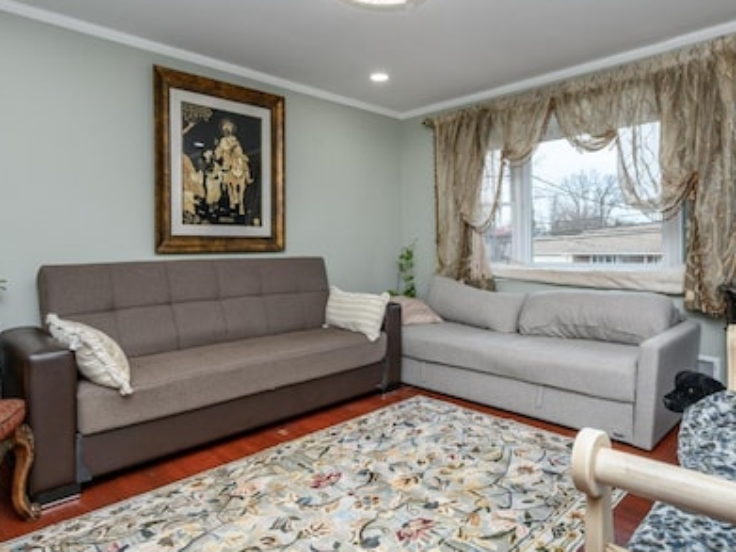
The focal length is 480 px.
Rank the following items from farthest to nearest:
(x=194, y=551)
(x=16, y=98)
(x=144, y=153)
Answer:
(x=144, y=153), (x=16, y=98), (x=194, y=551)

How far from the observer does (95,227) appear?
3.08m

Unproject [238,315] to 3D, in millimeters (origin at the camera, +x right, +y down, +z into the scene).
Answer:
(-909, 267, 3463)

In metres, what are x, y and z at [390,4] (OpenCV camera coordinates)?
(0.11, -1.22, 2.12)

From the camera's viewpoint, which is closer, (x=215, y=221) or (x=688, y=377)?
(x=688, y=377)

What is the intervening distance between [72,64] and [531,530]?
3.46 m

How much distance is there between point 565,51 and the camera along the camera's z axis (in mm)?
3281

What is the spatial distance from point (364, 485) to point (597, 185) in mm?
2762

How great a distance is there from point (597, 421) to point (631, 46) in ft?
8.10

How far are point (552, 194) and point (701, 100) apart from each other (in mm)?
1206

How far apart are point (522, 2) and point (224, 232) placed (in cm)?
249

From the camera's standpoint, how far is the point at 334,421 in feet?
10.2

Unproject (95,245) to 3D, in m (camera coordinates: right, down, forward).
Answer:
(-1.71, -0.20, 3.09)

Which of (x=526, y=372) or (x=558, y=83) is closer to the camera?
(x=526, y=372)

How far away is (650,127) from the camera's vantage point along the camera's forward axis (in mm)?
3235

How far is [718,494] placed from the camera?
0.63 meters

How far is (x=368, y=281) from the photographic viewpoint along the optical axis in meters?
4.70

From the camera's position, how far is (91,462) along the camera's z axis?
7.53ft

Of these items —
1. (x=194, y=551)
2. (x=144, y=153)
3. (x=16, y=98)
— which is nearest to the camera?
(x=194, y=551)

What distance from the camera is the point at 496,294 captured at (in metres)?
3.83

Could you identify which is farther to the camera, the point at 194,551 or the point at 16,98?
the point at 16,98

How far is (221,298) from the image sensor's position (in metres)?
3.46

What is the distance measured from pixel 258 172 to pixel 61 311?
1667mm
